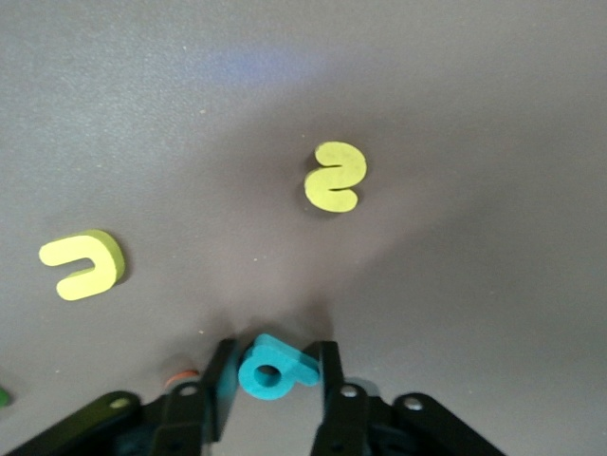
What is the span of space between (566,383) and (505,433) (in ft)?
0.125

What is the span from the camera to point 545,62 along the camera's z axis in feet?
0.432

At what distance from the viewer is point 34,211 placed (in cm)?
13.4

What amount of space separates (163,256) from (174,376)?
0.181 feet

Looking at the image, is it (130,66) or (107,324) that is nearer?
(130,66)

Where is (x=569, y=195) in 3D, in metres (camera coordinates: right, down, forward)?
(0.106, -0.014, 0.147)

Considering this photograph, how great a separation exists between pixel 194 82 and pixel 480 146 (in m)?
0.107

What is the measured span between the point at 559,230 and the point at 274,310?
122 millimetres

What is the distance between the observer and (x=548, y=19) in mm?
128

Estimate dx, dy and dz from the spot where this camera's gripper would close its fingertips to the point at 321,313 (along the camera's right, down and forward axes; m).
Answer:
(0.018, -0.025, -0.010)

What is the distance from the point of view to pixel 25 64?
12.1 cm

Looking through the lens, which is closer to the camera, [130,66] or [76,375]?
[130,66]

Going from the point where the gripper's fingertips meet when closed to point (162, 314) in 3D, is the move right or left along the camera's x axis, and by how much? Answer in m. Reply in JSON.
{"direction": "left", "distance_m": 0.047}

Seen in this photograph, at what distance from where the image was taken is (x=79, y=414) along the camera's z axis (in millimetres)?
104

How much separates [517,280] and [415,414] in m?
0.085

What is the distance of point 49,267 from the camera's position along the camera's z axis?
0.140 metres

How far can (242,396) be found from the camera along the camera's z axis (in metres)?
0.163

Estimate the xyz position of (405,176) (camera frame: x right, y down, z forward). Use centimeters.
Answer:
(3.8, -2.0, 14.0)

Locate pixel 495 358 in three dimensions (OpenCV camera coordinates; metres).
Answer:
(0.087, 0.059, 0.167)

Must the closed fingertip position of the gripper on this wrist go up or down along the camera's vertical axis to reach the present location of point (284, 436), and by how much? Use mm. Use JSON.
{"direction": "down", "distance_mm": 37}

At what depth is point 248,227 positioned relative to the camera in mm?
141

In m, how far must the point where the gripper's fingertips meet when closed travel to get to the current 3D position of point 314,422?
0.034

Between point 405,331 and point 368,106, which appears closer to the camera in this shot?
point 368,106

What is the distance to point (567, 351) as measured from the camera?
0.552ft

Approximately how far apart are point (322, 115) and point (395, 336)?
9.7cm
